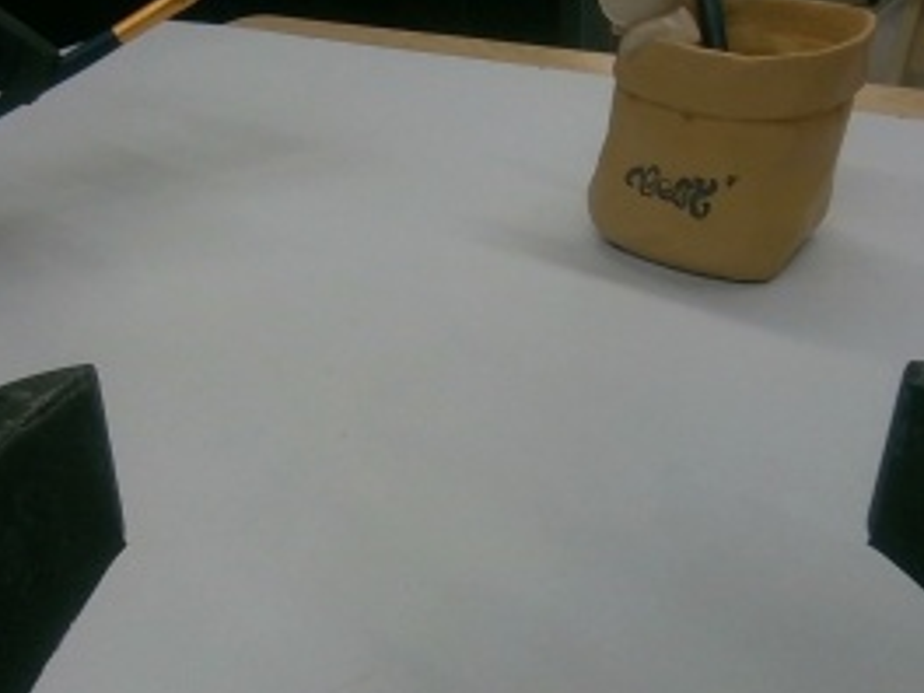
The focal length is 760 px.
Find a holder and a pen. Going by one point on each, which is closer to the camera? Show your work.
Holder: at (733, 131), depth ≈ 23.5 cm
Pen: at (12, 103), depth ≈ 31.0 cm
Compare the depths: 23.5 < 31.0
Answer: holder
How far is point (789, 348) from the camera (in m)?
0.233
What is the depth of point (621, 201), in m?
0.274
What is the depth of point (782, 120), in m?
0.229
